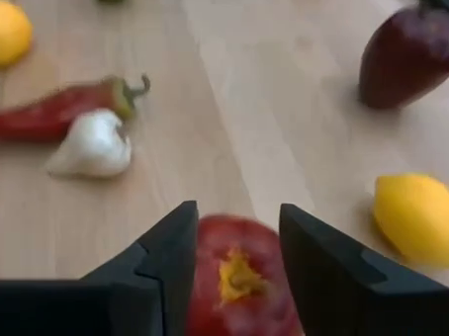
<question>After a quarter turn counterclockwise, is the dark red apple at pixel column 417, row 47 below or above the red pepper at pixel column 37, row 122? Return JSON.</question>
<answer>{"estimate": "above"}</answer>
<question>To increase the gap between the lemon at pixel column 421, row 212 and the red pepper at pixel column 37, row 122 by moving only the lemon, do I sweep it right or left in the image? Return JSON.</question>
<answer>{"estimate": "right"}</answer>
<question>Someone directly behind the camera, looking where it looks, wants to face the dark red apple. Should they turn right or left? Return JSON.</question>
<answer>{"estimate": "right"}</answer>
